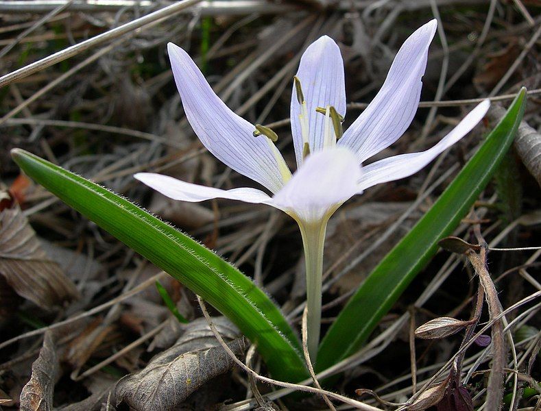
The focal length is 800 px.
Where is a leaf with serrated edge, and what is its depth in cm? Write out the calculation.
Position in the image: (180, 264)
Endpoints: (16, 148), (308, 375)
Size in pixels = √((308 - 16)² + (375 - 148)²) = 370 px
Actual size ≈ 5.5 cm
Depth = focal length · actual size / size in pixels = 800 · 5.5 / 370 = 11.9 cm
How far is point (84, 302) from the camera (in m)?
0.166
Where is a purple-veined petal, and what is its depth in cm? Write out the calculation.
Position in the image: (222, 125)
Endpoints: (167, 46), (275, 191)
Size in pixels = √((275 - 167)² + (191 - 46)²) = 181 px
Actual size ≈ 2.9 cm
Depth = focal length · actual size / size in pixels = 800 · 2.9 / 181 = 12.8 cm
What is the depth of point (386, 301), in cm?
13.2
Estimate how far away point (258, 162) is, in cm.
12.9
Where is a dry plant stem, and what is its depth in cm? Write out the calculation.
Position in the image: (496, 327)
Endpoints: (478, 225), (500, 409)
Size in pixels = √((500 - 478)² + (409 - 225)²) = 185 px
Actual size ≈ 2.6 cm
Depth = focal length · actual size / size in pixels = 800 · 2.6 / 185 = 11.2 cm
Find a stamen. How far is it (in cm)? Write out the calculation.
Position in the image: (302, 111)
Endpoints: (295, 75), (303, 157)
Size in pixels = √((303 - 295)² + (157 - 75)²) = 82 px
Actual size ≈ 1.3 cm
Depth = focal length · actual size / size in pixels = 800 · 1.3 / 82 = 12.7 cm
